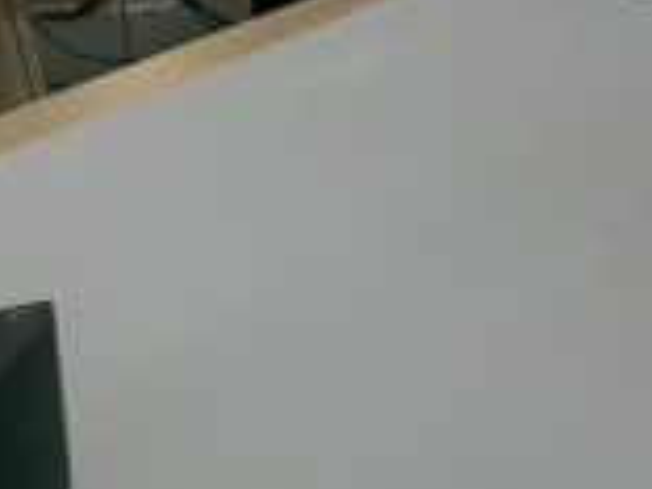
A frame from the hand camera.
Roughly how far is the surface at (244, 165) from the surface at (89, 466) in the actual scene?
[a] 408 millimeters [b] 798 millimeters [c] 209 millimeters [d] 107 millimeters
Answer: [c]
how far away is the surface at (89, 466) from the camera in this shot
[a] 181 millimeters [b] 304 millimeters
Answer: [b]
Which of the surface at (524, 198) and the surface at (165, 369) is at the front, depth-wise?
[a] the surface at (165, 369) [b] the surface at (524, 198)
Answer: [a]
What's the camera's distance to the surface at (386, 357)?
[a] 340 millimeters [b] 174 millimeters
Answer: [a]
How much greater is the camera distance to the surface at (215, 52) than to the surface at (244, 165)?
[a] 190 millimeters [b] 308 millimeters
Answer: [a]
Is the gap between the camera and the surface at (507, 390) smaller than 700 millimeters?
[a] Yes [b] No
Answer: [a]
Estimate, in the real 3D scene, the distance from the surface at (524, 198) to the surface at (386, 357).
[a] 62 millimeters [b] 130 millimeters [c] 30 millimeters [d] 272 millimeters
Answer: [b]
